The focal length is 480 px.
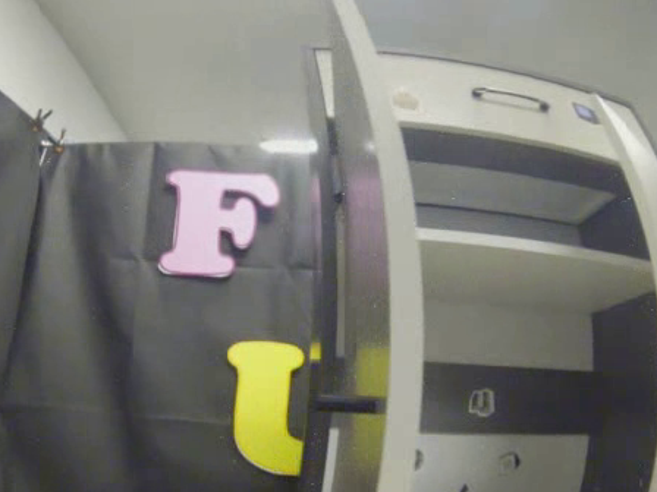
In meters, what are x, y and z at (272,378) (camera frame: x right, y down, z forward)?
(-0.125, 0.347, 1.043)

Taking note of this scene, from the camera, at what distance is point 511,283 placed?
2.205ft

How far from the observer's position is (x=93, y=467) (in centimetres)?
84.5

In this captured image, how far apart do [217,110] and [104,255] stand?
2.27 m

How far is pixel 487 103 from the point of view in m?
0.62

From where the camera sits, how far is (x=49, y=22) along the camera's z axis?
2.08 meters

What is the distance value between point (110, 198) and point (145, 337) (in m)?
0.47

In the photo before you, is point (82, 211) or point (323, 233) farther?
point (82, 211)

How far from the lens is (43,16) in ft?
6.67

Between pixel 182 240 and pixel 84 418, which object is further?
pixel 182 240

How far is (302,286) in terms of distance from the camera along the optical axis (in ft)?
3.82

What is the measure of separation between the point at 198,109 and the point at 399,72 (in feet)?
8.86

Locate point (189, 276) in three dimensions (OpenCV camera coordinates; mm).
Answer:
(-347, 84, 1138)

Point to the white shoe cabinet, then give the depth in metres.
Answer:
(514, 267), 0.612 metres

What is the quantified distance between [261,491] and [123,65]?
2748mm

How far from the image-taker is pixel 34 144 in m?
1.21

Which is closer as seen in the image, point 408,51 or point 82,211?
point 408,51

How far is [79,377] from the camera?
938mm
